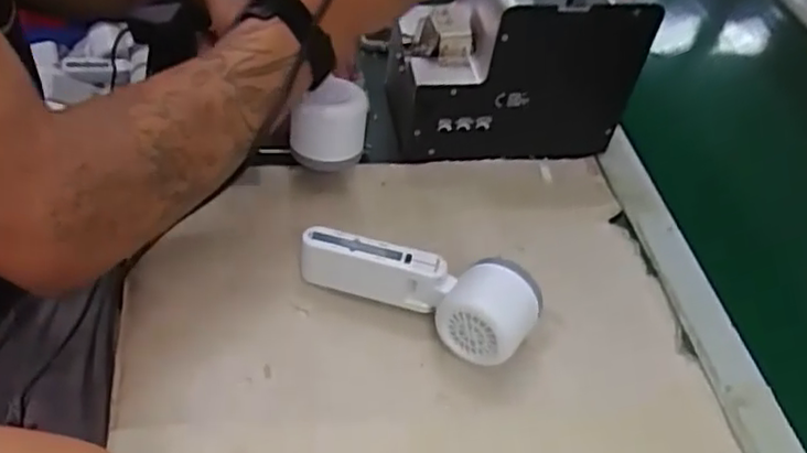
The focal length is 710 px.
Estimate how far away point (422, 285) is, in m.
0.478
